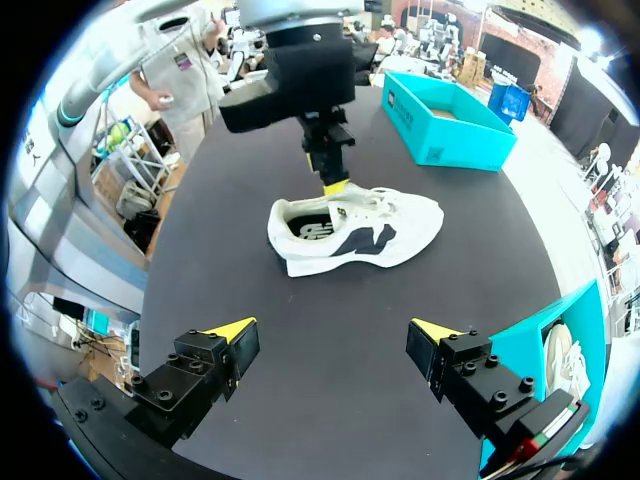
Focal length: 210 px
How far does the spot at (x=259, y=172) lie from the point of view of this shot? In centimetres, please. It's about 45.6 centimeters away.
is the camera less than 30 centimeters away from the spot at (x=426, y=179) No
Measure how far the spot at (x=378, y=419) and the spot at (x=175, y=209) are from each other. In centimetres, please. Estimated: 61.0 centimeters.
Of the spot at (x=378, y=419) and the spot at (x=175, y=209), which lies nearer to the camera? The spot at (x=378, y=419), it seems.
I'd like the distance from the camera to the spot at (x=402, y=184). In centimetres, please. That's 42.7 centimeters.
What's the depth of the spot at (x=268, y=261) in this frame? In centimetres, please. The spot at (x=268, y=261) sits about 34.8 centimeters away.
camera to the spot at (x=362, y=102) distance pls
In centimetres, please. Close to 63.6 centimeters.
